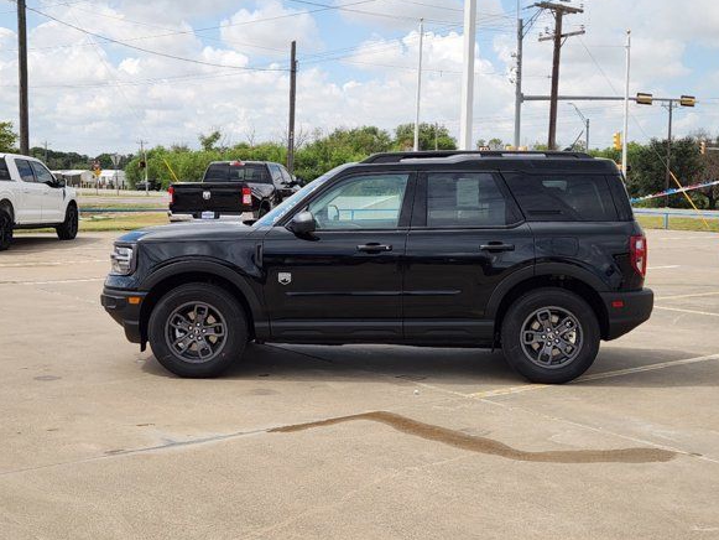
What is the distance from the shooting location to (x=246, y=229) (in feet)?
26.2

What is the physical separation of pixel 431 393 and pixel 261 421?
1.55m

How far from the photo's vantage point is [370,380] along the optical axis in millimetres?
7852

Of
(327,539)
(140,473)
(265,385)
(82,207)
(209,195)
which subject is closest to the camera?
(327,539)

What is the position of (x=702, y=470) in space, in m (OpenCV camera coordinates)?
(1.97, 1.15, 5.45)

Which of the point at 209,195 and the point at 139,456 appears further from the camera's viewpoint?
the point at 209,195

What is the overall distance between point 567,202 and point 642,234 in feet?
2.31

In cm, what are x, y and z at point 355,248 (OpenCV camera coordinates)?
(-3, -18, 779)

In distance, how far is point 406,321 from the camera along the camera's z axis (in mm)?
7767

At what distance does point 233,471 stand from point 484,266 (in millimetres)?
3185

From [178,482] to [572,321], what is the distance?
388cm

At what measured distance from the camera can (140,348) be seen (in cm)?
856

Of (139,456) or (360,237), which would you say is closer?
(139,456)

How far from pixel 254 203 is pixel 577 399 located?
16.5 metres

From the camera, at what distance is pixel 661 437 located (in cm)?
615

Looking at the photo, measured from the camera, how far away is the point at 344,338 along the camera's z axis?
25.7 feet

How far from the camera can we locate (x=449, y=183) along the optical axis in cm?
793

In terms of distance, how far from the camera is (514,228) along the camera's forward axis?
308 inches

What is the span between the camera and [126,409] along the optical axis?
679 cm

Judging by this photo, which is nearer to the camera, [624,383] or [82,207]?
[624,383]

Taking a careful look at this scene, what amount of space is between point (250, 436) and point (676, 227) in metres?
33.3

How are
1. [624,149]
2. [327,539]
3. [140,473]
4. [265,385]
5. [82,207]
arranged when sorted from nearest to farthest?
[327,539], [140,473], [265,385], [82,207], [624,149]

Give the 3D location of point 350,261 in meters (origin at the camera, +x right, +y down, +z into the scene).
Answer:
(-0.07, -0.07, 7.78)
